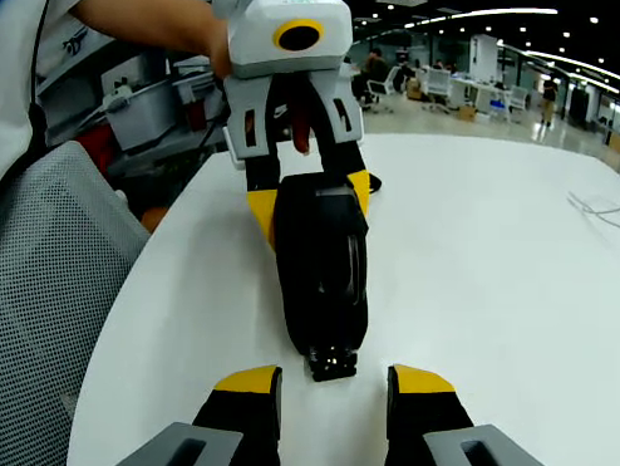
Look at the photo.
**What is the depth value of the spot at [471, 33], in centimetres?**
It's roughly 345.2 centimetres from the lens.

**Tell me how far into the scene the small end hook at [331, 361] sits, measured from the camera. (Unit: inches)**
The small end hook at [331, 361] sits about 5.2 inches away.

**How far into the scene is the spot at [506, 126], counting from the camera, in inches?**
It's roughly 111.6 inches from the lens.

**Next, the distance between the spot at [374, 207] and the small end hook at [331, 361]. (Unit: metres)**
Best guess: 0.165 metres.

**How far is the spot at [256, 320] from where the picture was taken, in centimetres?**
About 16.8 centimetres.

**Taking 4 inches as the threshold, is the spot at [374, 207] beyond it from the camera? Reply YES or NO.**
YES

